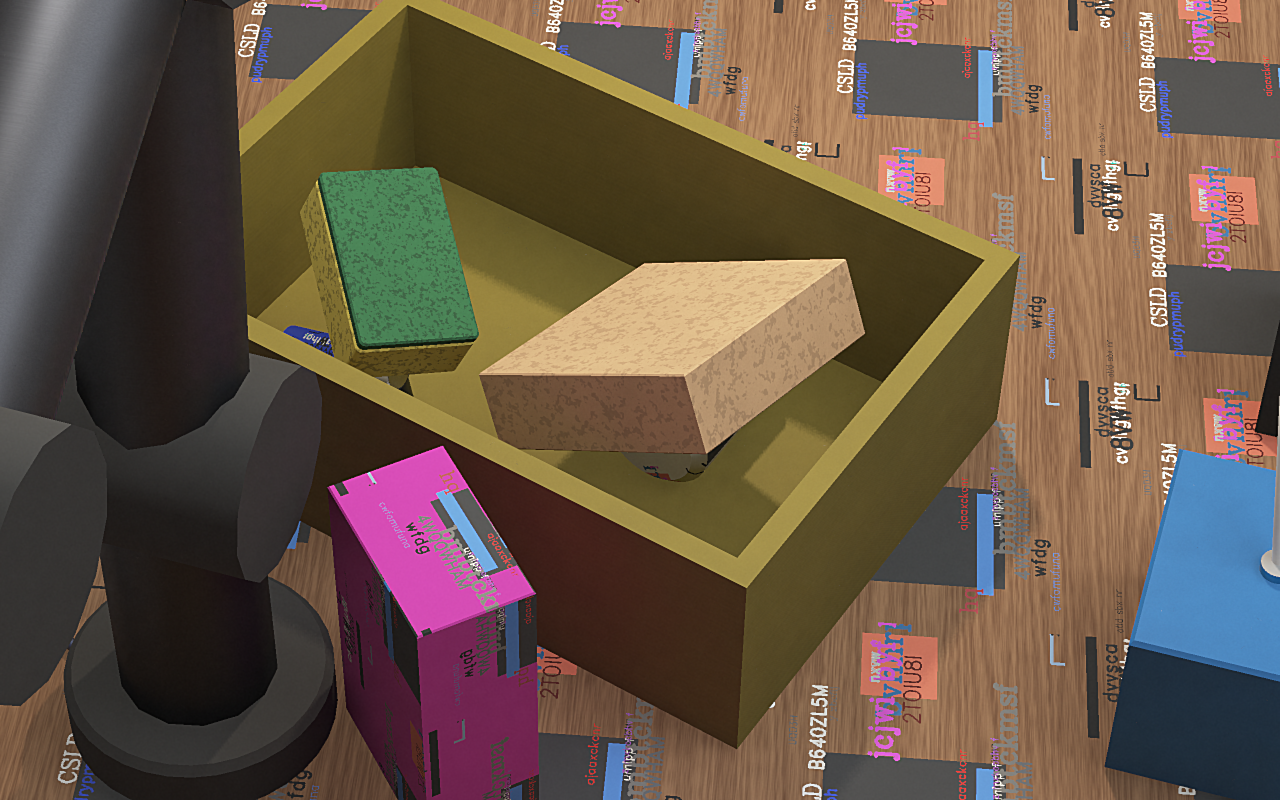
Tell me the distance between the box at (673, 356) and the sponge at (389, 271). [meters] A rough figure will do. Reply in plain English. Straight-line distance, the box at (673, 356) to the sponge at (389, 271): 0.2 metres.
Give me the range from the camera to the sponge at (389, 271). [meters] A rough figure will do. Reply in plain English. The estimated depth of the sponge at (389, 271) from the camera is 1.6 metres.
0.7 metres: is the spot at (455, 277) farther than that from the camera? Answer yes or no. Yes.
